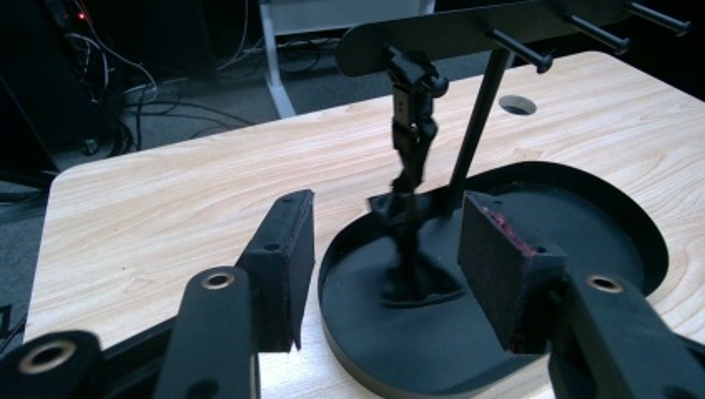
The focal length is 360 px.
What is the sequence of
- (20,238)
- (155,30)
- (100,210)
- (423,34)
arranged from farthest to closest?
(155,30)
(20,238)
(100,210)
(423,34)

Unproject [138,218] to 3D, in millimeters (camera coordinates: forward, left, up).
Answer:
(336, 200, -17)

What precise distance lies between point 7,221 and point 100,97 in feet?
1.79

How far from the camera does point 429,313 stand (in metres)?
0.28

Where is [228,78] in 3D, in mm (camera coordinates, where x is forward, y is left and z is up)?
(1749, 604, 589)

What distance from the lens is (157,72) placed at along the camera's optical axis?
1654 mm

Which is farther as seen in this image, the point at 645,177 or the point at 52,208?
the point at 645,177

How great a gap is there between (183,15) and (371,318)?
1430mm

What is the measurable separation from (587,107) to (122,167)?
57.8cm

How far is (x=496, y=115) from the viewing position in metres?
0.46

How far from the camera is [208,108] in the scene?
62.02 inches

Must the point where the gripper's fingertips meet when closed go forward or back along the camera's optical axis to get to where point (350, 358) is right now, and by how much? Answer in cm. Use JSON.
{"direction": "forward", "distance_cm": 11.4}

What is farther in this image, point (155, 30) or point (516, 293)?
point (155, 30)

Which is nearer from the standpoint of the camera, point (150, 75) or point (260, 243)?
point (260, 243)

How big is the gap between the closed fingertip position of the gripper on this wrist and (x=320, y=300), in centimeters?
15.8

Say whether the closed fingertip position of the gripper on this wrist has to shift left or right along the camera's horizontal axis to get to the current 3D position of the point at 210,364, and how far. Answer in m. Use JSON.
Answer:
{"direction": "left", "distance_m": 0.029}

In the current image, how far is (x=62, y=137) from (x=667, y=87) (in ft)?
5.46

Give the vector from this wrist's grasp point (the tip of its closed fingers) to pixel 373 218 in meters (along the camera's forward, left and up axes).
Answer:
(0.194, -0.008, -0.008)

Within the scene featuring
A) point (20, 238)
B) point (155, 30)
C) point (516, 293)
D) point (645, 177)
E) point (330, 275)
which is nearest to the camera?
point (516, 293)

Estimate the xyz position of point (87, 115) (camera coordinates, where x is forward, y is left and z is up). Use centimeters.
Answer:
(126.9, 94.1, 30.0)

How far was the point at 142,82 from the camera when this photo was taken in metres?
1.66

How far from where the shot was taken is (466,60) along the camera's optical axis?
1.99 meters

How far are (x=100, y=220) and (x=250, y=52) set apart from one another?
1.72 meters

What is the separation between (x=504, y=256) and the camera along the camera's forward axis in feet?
0.26

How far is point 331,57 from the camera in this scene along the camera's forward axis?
1941 millimetres

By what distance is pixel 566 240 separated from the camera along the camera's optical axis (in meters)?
0.33

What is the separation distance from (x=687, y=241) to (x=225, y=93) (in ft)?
5.54
